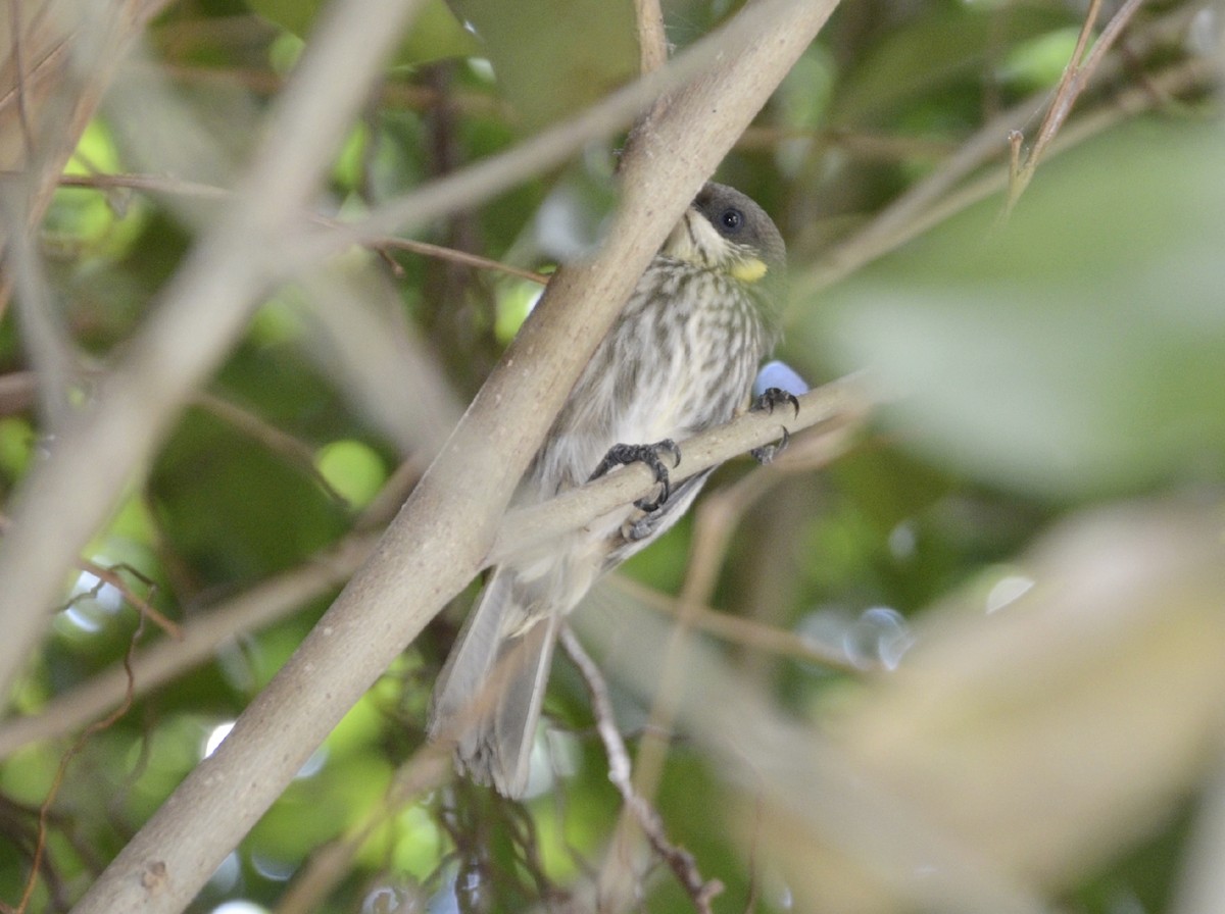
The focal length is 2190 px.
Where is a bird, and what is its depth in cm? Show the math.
Pixel: (602, 433)
Opposite edges: (455, 765), (754, 202)
Size in the image = sqrt((754 - 455)**2 + (765 - 202)**2) = 637 px
Real size ~ 15.5 cm
Distance from the camera = focal length * real size / size in the image = 2190 * 15.5 / 637 = 53.3 cm
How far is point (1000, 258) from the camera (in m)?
0.236
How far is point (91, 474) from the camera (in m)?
0.260
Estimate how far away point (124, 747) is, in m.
0.521
